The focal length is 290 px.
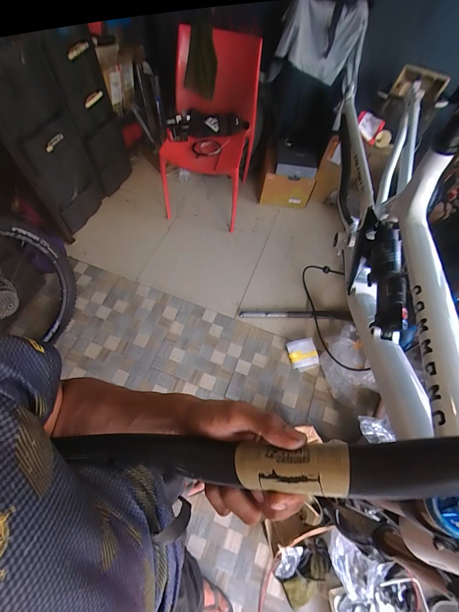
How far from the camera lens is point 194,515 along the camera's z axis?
1158mm

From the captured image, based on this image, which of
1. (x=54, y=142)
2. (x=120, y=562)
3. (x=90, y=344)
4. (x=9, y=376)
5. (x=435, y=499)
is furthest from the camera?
(x=90, y=344)

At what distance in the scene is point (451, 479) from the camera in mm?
173

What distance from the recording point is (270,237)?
186.1cm

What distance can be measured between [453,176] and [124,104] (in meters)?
1.778

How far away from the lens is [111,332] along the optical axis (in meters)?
1.500

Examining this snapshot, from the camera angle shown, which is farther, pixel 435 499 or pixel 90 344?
pixel 90 344

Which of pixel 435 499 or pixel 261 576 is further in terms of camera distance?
pixel 261 576

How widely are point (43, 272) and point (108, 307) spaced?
1.326 ft

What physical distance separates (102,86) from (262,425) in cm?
187.1

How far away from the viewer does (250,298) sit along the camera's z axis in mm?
1639

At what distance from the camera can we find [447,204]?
149.7cm

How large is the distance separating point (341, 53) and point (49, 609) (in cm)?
201.9

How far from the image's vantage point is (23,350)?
0.306m

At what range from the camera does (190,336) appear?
4.960 feet

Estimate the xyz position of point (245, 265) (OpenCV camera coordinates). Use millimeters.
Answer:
(101, -249, 1787)

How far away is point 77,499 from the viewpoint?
26.0cm

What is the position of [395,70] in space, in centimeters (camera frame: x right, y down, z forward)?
(90.3, -127.7, 156.3)

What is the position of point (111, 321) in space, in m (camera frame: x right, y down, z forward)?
(-0.623, 0.080, 1.527)

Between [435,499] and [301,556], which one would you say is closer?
[435,499]

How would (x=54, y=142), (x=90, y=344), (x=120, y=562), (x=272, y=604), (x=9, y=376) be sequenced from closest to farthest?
(x=9, y=376) → (x=120, y=562) → (x=272, y=604) → (x=54, y=142) → (x=90, y=344)

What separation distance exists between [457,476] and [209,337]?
4.459ft

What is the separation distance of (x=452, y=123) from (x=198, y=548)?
144.5 cm
